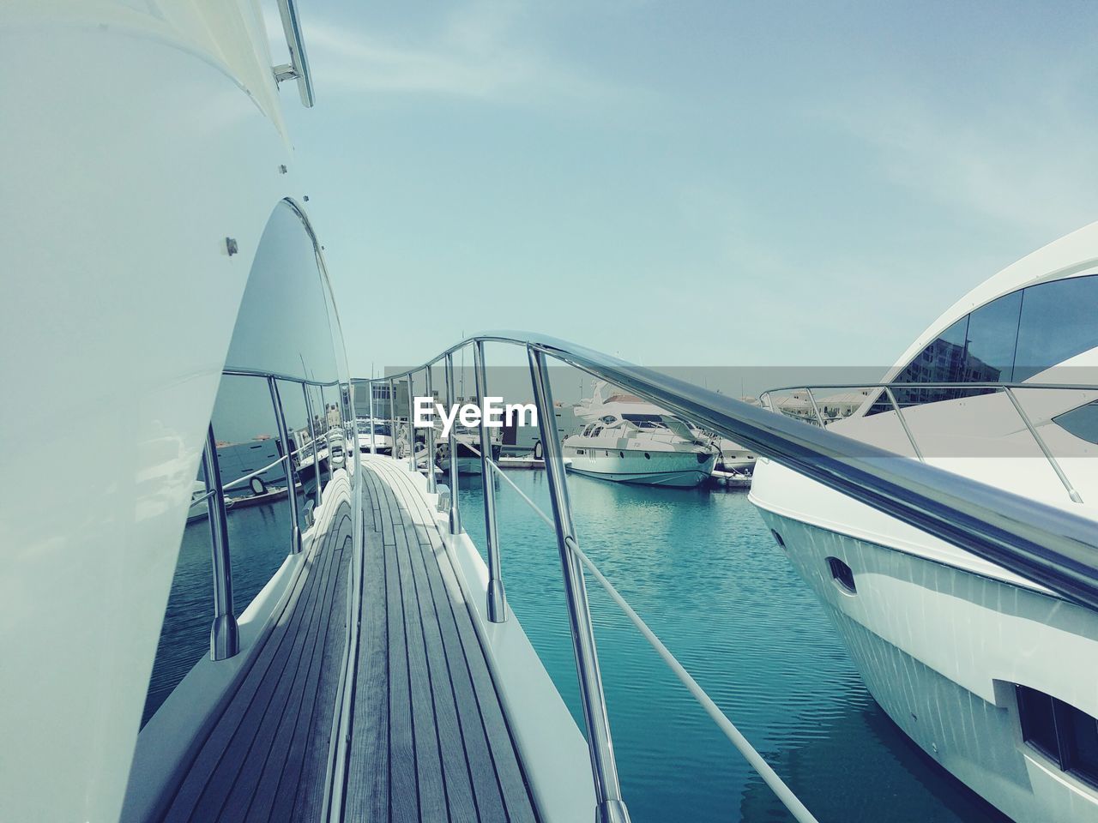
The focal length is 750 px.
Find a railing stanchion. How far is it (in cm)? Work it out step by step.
Pixel: (489, 498)
Edge pixels: (478, 340), (497, 621)
Apparent size = √((497 - 478)² + (621 - 340)²) = 282 px
Physical size ≈ 74.0 cm
Distance from the camera = focal length · physical size / apparent size = 750 · 74.0 / 282 = 196.8 cm
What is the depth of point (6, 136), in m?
0.84
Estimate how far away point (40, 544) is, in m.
0.84
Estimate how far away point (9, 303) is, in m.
0.83
